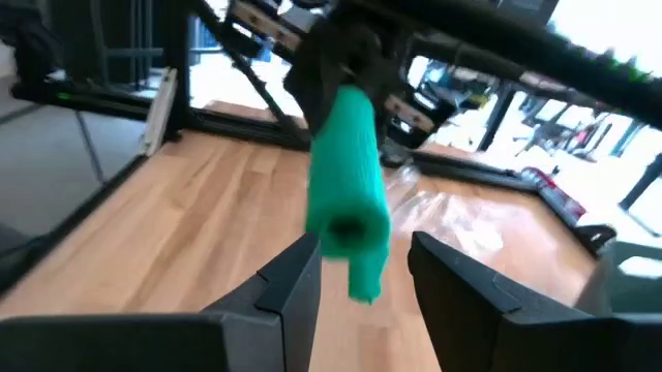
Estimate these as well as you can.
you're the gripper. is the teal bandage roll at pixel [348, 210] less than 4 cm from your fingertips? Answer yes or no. yes
